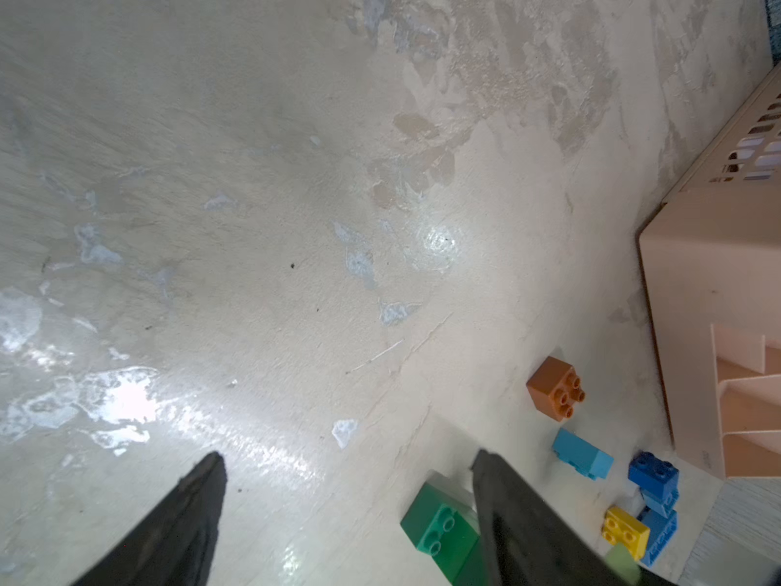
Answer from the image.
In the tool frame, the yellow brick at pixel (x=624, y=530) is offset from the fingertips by 278 millimetres to the right, 278 millimetres down and 133 millimetres forward.
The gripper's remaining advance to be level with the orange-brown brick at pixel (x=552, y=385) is 120 millimetres.
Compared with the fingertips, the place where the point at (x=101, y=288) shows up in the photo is higher.
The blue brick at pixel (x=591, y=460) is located 262 millimetres from the end effector's fingertips.
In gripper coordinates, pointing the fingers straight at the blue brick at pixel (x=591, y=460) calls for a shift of 187 millimetres to the right and 147 millimetres down.
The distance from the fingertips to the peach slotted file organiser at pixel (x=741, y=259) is 309 millimetres.
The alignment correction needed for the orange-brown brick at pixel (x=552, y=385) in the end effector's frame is 144 millimetres to the right and 82 millimetres down.
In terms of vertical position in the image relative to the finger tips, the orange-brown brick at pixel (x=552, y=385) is further up.
